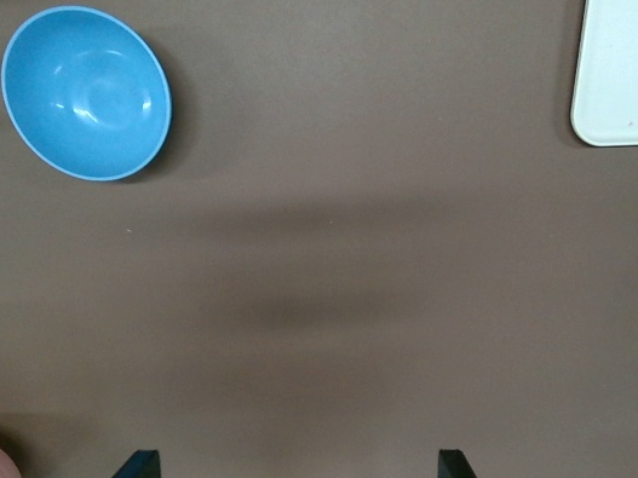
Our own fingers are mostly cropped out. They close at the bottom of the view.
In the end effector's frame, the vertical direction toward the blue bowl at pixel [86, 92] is up.
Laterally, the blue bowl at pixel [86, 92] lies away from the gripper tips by 21.1 cm left.
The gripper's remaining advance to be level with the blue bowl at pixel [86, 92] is 27.5 cm.
